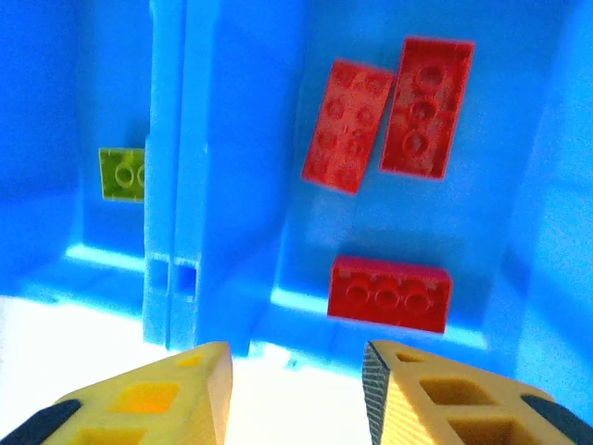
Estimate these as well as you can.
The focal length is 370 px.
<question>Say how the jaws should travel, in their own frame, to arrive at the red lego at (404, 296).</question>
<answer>right: 5.9 cm, down: 5.0 cm and forward: 9.3 cm</answer>
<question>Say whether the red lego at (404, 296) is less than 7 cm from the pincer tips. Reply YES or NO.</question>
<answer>NO</answer>
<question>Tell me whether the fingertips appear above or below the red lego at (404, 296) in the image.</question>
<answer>below</answer>
